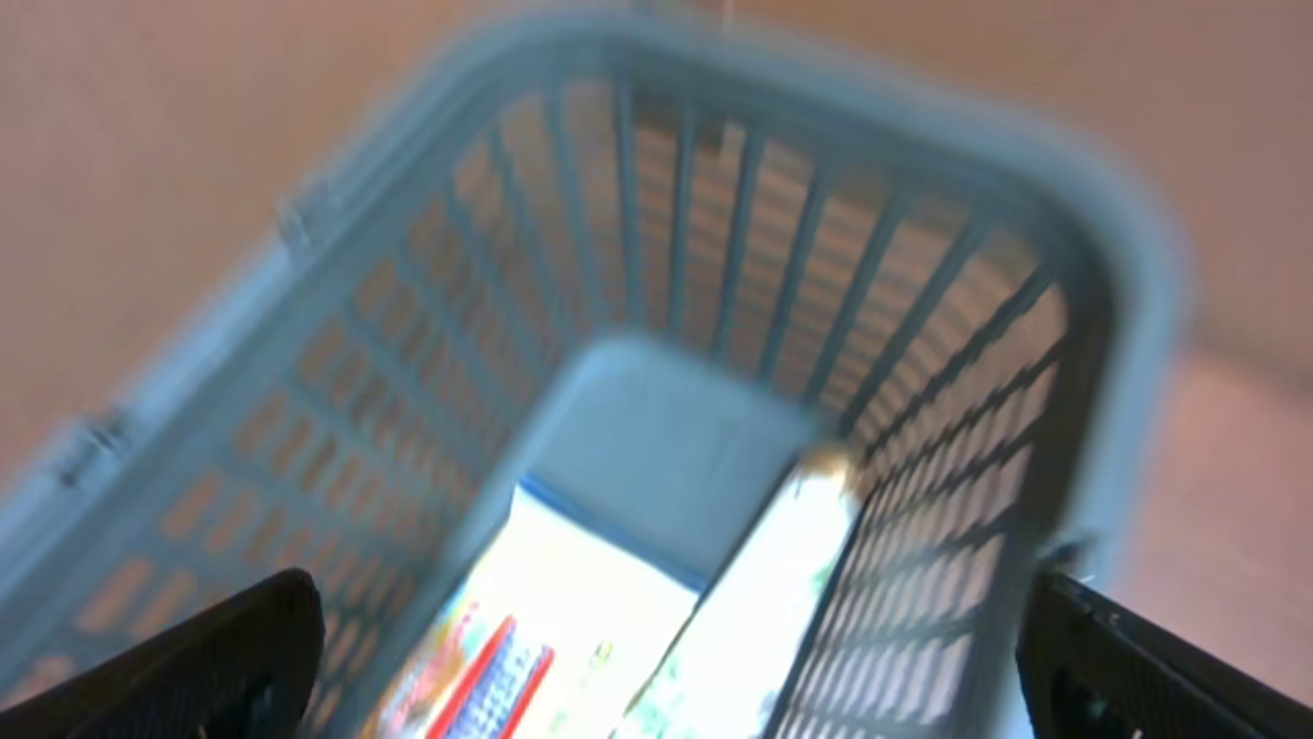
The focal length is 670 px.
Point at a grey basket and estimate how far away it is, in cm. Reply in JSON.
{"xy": [678, 253], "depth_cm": 39.9}
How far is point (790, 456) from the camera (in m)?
0.46
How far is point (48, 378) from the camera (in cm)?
30.0
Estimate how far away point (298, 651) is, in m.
0.08
